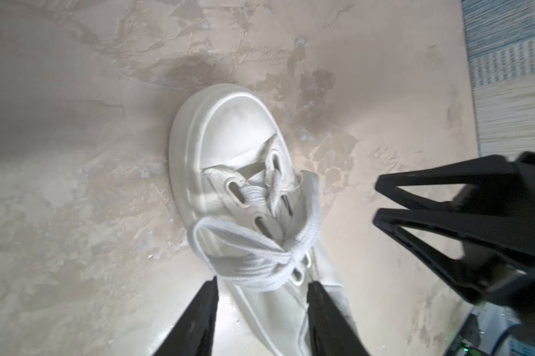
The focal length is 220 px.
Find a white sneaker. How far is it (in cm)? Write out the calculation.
Position in the image: (249, 212)
Edges: (208, 265), (318, 185)
Size in the image = sqrt((318 - 208)**2 + (265 - 185)**2) = 136 px
True size ~ 10.3 cm
Distance = focal length * true size / size in the image = 220 * 10.3 / 136 = 16.7 cm
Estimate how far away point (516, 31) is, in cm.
48.6
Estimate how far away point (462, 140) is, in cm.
49.2
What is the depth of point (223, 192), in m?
0.160
